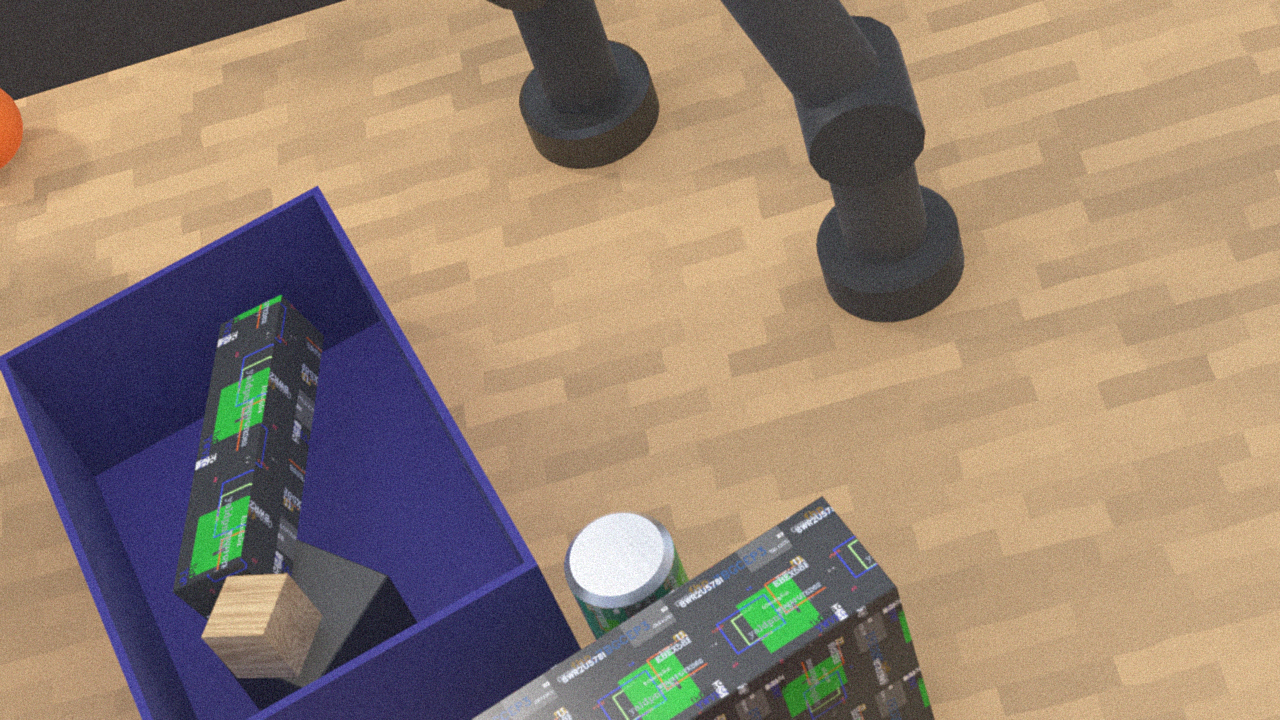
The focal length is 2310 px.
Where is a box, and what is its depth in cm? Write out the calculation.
Position in the image: (250, 453)
Opposite edges: (198, 449), (305, 468)
Size in the image = √((305 - 198)² + (468 - 449)²) = 109 px
True size ≈ 5.7 cm
Distance = focal length × true size / size in the image = 2310 × 5.7 / 109 = 120.8 cm
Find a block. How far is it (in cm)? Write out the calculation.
Position in the image: (262, 626)
Opposite edges: (241, 677), (283, 574)
Size in the image = √((283 - 241)² + (677 - 574)²) = 111 px
True size ≈ 5.8 cm
Distance = focal length × true size / size in the image = 2310 × 5.8 / 111 = 120.7 cm
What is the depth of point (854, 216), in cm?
124.3
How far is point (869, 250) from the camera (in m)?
1.264
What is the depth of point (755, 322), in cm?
131.2
